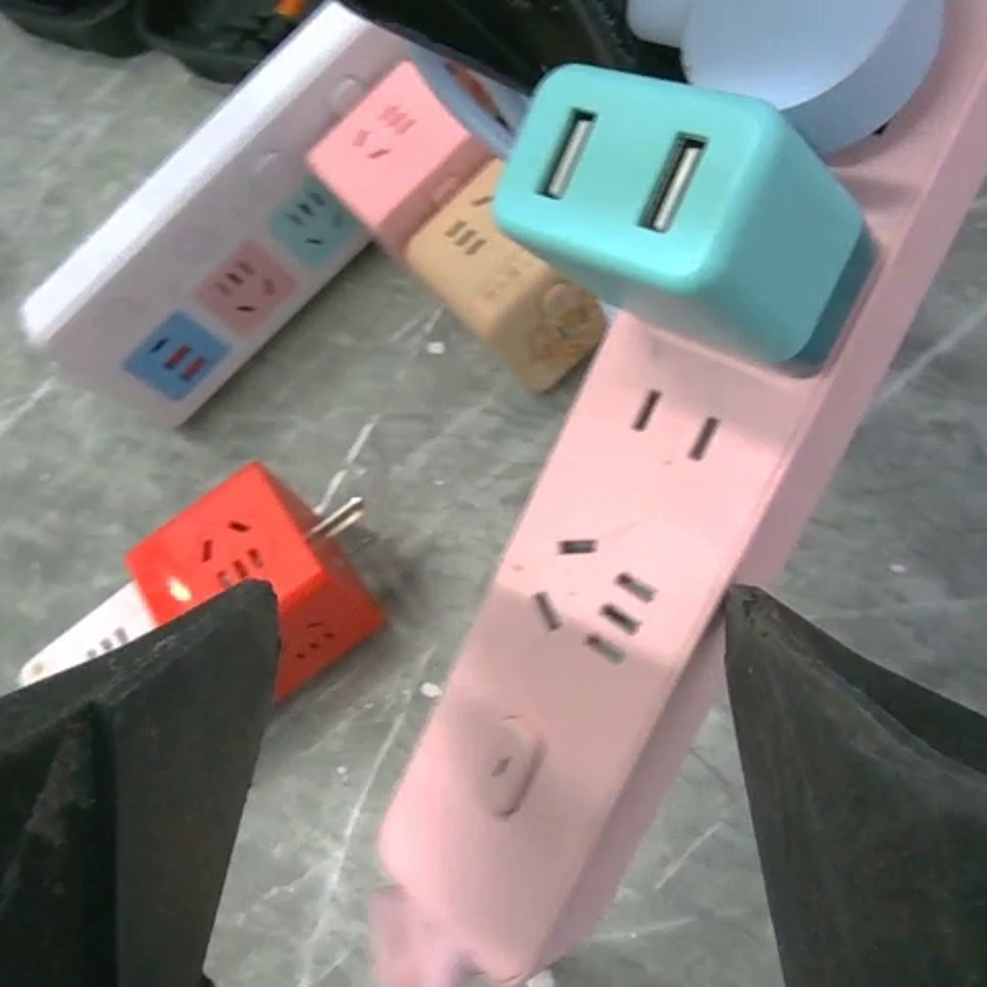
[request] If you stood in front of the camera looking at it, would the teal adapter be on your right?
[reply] no
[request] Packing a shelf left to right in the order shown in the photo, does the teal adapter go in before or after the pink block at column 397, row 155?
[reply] after
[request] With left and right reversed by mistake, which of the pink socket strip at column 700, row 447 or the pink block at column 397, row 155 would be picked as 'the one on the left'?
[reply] the pink socket strip
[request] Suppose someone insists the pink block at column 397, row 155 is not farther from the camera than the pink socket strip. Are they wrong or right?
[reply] wrong
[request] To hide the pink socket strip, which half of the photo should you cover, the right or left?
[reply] right
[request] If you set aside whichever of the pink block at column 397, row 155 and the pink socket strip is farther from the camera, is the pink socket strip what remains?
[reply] yes
